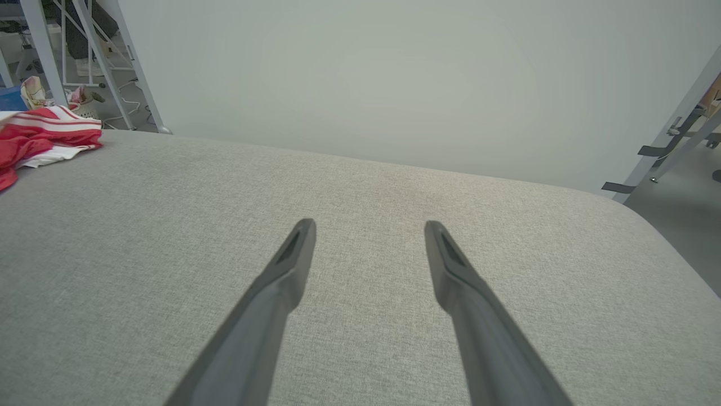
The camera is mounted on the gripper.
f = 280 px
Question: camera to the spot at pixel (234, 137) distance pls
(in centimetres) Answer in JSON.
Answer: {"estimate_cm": 74}

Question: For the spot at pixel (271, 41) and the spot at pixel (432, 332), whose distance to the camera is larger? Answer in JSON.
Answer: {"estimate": "spot at pixel (271, 41)"}

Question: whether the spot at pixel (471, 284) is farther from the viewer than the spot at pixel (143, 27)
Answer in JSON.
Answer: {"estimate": false}

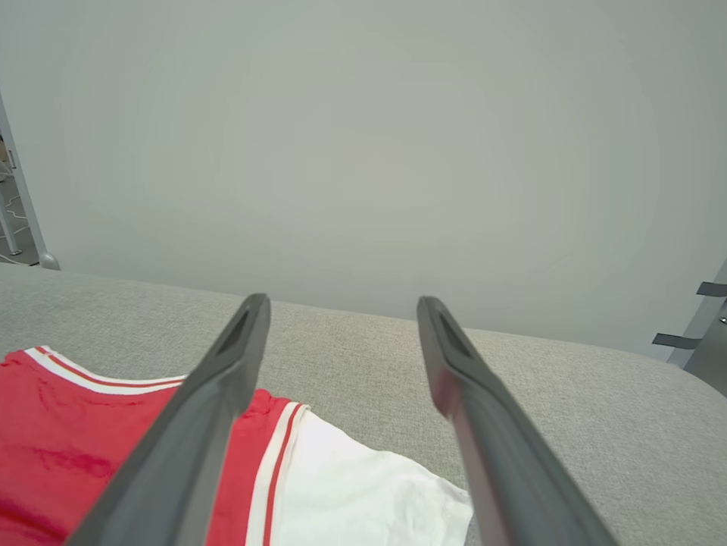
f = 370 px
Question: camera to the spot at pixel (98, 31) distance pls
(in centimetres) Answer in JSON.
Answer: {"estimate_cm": 51}

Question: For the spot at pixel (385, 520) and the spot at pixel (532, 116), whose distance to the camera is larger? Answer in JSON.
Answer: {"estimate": "spot at pixel (532, 116)"}

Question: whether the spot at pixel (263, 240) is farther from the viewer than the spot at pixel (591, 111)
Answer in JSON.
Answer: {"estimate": true}

